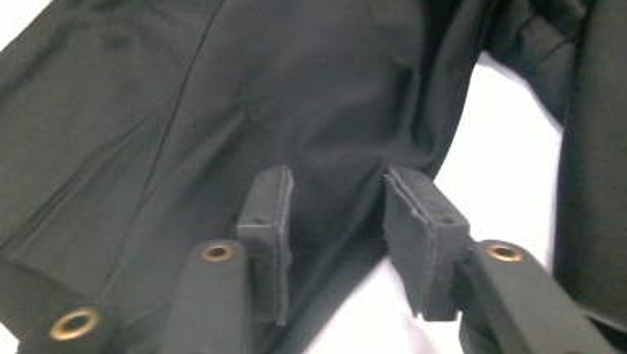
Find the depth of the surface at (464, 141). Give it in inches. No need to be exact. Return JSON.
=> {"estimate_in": 5}
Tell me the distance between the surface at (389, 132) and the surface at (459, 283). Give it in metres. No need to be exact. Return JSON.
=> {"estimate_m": 0.06}
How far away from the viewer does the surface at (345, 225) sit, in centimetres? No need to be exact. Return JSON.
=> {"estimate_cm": 10}
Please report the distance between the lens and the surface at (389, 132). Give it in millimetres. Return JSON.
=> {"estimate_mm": 115}
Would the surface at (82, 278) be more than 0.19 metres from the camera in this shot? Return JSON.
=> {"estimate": false}
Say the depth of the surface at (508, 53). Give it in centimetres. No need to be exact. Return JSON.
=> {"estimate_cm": 12}
